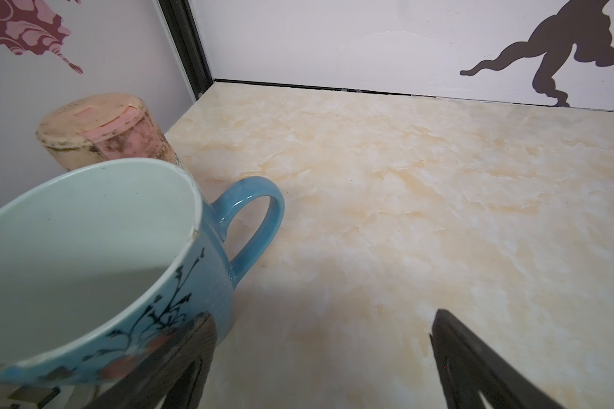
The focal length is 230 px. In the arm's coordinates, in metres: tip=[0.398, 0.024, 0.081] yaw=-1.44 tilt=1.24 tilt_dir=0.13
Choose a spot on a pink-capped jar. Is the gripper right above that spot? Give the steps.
Pink-capped jar: at (103, 131)
Where the gripper would land: (319, 362)
Error right in the picture ≈ -0.105 m
Error up in the picture ≈ 0.067 m
Picture right, in the arm's axes = (cos(yaw), sin(yaw)) = (cos(-1.44), sin(-1.44)) = (0.130, -0.991)
Picture up, in the arm's axes = (-sin(yaw), cos(yaw)) = (0.991, 0.130)
Move = error right × picture right + error up × picture up = -0.105 × (0.130, -0.991) + 0.067 × (0.991, 0.130) = (0.053, 0.113) m
Goal = tip + move = (0.398, 0.024) + (0.053, 0.113) = (0.451, 0.137) m
Length of the move = √(0.053² + 0.113²) = 0.125 m
Lined up (within 0.02 m)? 0.125 ≥ 0.02, so no
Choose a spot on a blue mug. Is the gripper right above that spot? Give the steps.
Blue mug: at (97, 248)
Where the gripper would land: (319, 362)
Error right in the picture ≈ -0.112 m
Error up in the picture ≈ 0.032 m
Picture right, in the arm's axes = (cos(yaw), sin(yaw)) = (cos(-1.44), sin(-1.44)) = (0.130, -0.991)
Picture up, in the arm's axes = (-sin(yaw), cos(yaw)) = (0.991, 0.130)
Move = error right × picture right + error up × picture up = -0.112 × (0.130, -0.991) + 0.032 × (0.991, 0.130) = (0.017, 0.115) m
Goal = tip + move = (0.398, 0.024) + (0.017, 0.115) = (0.415, 0.139) m
Length of the move = √(0.017² + 0.115²) = 0.116 m
Lined up (within 0.02 m)? 0.116 ≥ 0.02, so no
